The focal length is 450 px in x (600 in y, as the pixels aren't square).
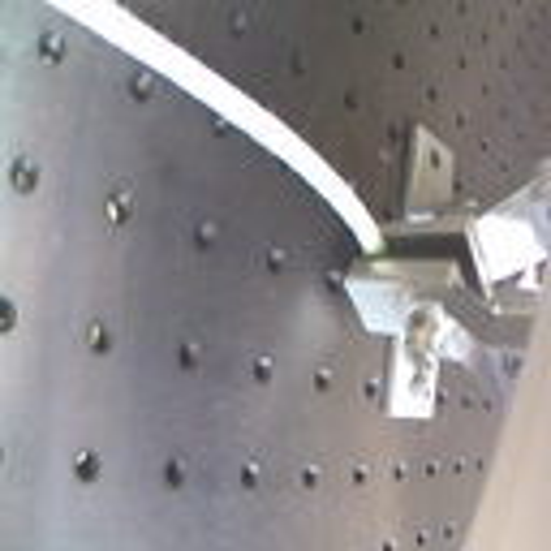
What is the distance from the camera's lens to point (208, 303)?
124 mm

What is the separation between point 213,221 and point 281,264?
26 mm

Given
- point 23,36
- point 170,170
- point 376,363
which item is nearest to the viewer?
point 23,36

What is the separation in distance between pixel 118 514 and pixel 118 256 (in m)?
0.050

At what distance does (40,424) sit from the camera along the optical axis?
0.096m

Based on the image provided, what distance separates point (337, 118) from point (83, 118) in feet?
0.285

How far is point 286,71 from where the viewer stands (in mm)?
140

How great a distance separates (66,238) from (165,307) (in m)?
0.029

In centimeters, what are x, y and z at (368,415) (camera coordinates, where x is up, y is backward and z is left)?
(-3.9, -16.2, -3.6)

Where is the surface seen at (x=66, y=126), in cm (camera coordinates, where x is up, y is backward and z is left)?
(2.7, -10.0, 5.0)

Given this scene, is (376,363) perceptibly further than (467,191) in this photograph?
No

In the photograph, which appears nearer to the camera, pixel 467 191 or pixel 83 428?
pixel 83 428

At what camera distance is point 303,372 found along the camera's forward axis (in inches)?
5.66

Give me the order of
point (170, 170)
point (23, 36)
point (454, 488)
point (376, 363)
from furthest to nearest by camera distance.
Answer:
point (454, 488) → point (376, 363) → point (170, 170) → point (23, 36)

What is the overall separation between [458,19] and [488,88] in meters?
0.037

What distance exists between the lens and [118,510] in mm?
107

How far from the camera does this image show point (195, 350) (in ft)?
0.398

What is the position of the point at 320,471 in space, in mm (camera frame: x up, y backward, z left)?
(-50, -148, -17)

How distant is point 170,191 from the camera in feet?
0.383

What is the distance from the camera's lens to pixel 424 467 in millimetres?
185

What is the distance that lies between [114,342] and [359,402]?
0.091 meters

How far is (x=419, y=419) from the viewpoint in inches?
7.18

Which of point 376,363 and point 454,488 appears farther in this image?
point 454,488
